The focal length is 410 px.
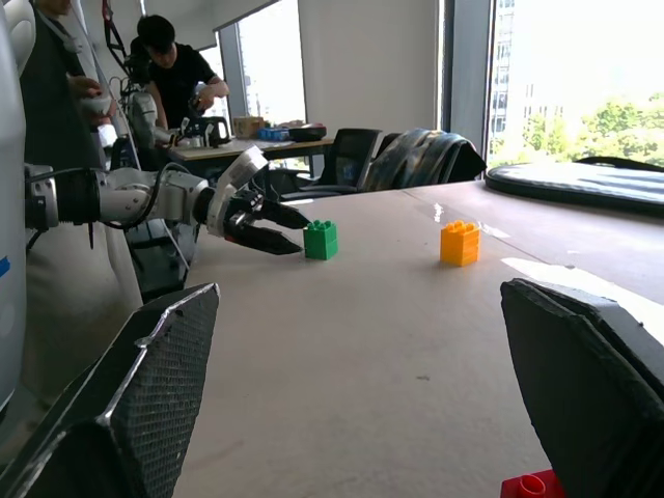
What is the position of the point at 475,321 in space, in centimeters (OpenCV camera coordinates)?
(12.2, 5.9, 33.4)

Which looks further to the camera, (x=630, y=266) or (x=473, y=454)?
(x=630, y=266)

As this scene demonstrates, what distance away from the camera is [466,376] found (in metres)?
0.271

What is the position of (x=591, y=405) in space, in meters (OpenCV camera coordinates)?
(0.044, 0.026, 0.067)

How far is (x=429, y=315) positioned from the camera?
1.136ft

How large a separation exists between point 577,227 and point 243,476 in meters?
0.502

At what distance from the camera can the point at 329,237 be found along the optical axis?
1.576 ft

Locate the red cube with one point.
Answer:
(530, 485)

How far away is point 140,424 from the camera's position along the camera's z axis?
62 mm

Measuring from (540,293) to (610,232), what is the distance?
511 millimetres

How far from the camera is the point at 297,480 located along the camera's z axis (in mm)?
208

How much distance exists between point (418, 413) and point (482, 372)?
0.195 feet

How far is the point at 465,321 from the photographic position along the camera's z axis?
33.5 cm

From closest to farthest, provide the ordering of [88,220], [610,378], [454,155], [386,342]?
1. [610,378]
2. [386,342]
3. [88,220]
4. [454,155]

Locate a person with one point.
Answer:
(172, 74)

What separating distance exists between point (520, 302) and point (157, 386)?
0.076 metres

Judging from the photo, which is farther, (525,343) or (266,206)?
(266,206)

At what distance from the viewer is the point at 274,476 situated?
0.694 ft

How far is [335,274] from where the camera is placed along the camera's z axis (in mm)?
440
